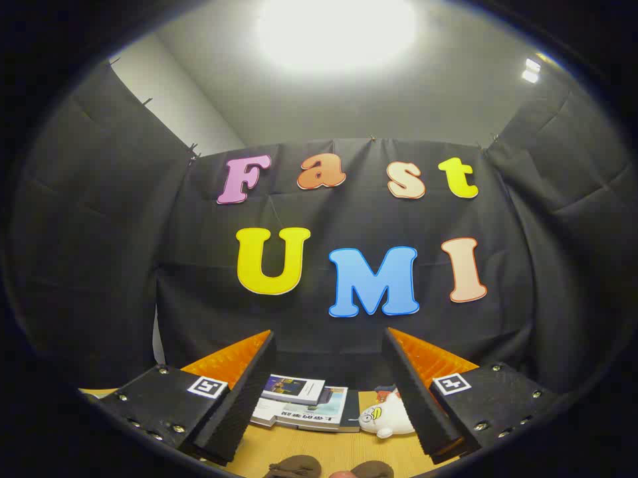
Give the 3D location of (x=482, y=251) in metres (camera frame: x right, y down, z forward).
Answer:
(0.673, 0.051, 0.715)

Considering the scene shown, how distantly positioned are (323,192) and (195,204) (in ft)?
2.22

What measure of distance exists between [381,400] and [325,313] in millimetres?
427

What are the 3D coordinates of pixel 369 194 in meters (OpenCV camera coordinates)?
(0.219, -0.222, 0.913)

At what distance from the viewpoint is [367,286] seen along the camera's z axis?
30.80 inches

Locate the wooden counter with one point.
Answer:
(337,448)

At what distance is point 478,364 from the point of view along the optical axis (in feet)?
1.71

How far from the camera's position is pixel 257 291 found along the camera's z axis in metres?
0.83

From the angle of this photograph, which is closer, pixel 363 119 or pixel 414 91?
pixel 414 91

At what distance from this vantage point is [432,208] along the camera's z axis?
833 mm

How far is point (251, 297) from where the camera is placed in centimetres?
82.7

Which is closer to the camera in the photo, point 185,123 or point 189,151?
point 189,151

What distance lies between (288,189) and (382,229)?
475 mm

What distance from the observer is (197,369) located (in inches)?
3.11

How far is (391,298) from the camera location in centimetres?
74.9

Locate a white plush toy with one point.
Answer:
[387,417]

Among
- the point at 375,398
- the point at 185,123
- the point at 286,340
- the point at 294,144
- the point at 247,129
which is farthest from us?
the point at 247,129

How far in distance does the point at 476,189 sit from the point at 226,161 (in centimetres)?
133.9

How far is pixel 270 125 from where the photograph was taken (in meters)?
2.20
